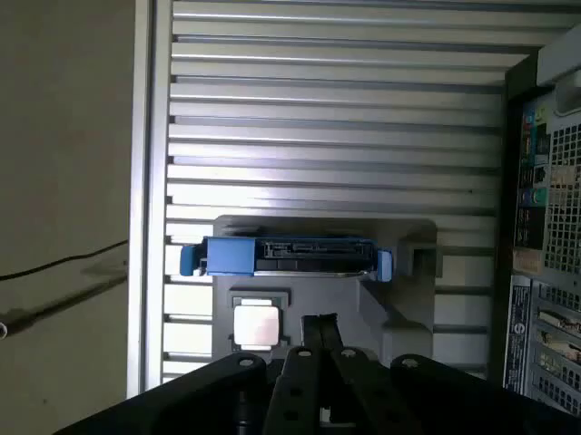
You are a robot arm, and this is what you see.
- distance from camera to the surface at <512, 387>? Tell me briefly.
- Maybe 13.1 inches.
- Need depth of the surface at <558, 388> from the camera. Tell me briefly.
- 11.4 inches or so.
- Estimate how far from the lens the surface at <347, 19> is. Tell me briefly.
- Depth: 13.6 inches.
- Give me the depth of the surface at <349, 170>. Tell me briefly.
- Depth: 13.8 inches.
- Please identify which of the surface at <2, 177> and the surface at <304, 369> is nearest the camera. Tell me briefly.
- The surface at <304, 369>, by the look of it.
- Estimate depth: the surface at <487, 196>. Answer in a sentence.
- It's roughly 13.7 inches from the lens.
